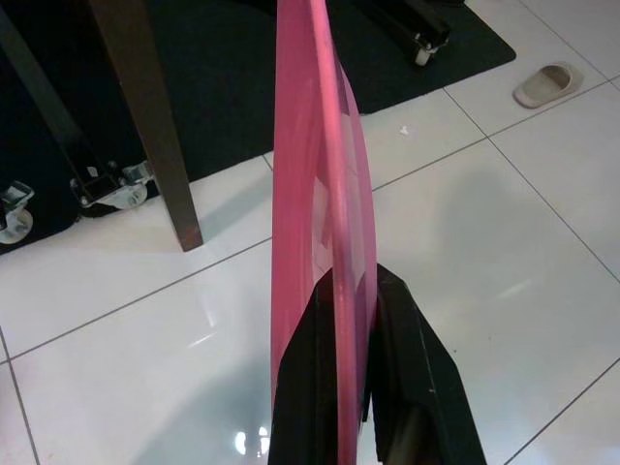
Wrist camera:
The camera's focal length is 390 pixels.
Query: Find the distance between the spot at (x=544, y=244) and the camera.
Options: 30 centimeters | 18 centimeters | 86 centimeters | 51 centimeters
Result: 86 centimeters
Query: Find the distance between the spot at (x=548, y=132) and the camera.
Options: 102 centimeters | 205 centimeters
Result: 102 centimeters
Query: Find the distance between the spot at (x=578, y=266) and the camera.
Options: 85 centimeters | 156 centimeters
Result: 85 centimeters
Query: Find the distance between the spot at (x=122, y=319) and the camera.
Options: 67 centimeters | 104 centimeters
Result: 67 centimeters
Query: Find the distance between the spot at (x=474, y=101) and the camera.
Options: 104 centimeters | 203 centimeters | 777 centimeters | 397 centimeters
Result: 104 centimeters
